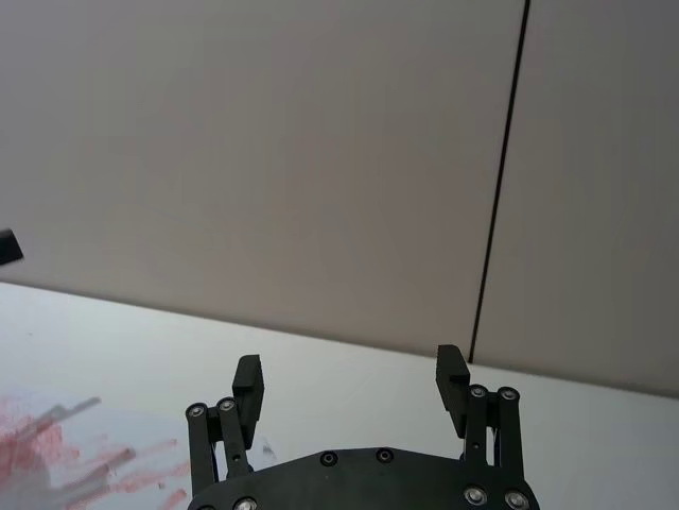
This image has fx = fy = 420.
Is pixel 333,259 nearer to the point the photo was taken from than pixel 475,31? Yes or no?
no
Which one's nearer, the paper seen at 64,447 or pixel 181,245? Tell me briefly.
It's the paper seen at 64,447.
Assess if pixel 179,171 is at a larger distance from the camera than pixel 354,32. Yes or no?
yes
Estimate the distance between the camera and pixel 232,104. Tell me briefly.
Around 41.0 cm.
what is distance of pixel 619,376 to the camera
Tell me briefly.
It's about 41.6 cm away.
Checking: how far is pixel 619,376 from the paper seen at 64,447? Tell me briefly.
Close to 52.9 cm.
